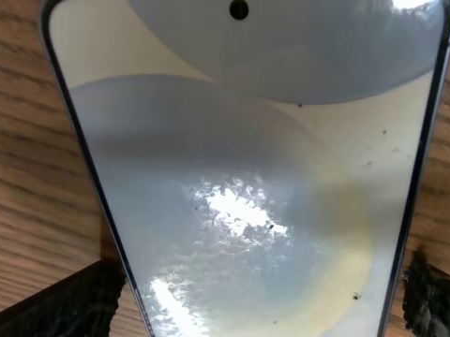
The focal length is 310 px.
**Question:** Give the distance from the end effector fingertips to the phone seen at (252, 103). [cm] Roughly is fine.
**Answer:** 6 centimeters

